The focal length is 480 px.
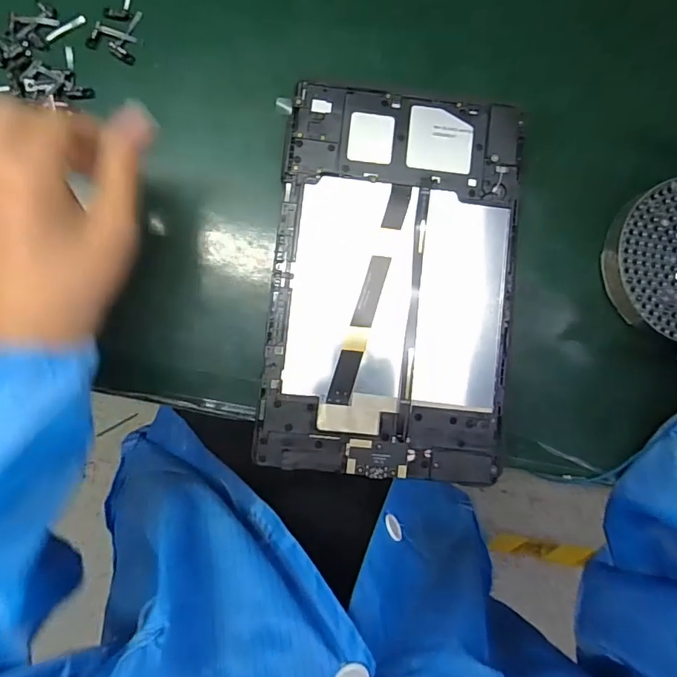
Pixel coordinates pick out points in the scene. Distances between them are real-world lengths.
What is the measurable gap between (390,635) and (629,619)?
156 mm

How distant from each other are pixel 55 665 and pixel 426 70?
441 mm

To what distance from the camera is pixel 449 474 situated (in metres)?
0.297

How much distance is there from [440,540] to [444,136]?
0.333 metres

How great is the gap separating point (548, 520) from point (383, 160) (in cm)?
98.3

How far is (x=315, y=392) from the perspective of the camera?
0.984ft

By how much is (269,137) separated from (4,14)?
19.3 centimetres

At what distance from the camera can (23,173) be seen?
20.8cm

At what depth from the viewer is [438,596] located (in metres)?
0.339

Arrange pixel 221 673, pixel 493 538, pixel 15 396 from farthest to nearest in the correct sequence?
pixel 493 538
pixel 221 673
pixel 15 396

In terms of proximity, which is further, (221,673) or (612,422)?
(612,422)

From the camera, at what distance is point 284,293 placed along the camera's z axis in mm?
297

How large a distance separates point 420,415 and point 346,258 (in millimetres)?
108

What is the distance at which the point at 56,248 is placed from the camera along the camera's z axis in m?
0.222

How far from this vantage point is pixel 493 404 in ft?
0.988

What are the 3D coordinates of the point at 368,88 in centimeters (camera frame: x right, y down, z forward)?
(2.0, -16.3, 29.4)

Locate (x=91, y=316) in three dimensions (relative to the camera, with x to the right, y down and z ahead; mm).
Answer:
(-119, -12, 238)

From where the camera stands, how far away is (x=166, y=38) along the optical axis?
1.040 ft

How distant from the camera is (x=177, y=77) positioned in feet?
1.048

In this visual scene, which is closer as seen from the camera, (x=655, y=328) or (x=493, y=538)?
(x=655, y=328)

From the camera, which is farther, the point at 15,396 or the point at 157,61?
the point at 157,61

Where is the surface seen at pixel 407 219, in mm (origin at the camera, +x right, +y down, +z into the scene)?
(45, -77, 298)

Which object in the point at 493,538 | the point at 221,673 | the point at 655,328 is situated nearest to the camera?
the point at 221,673
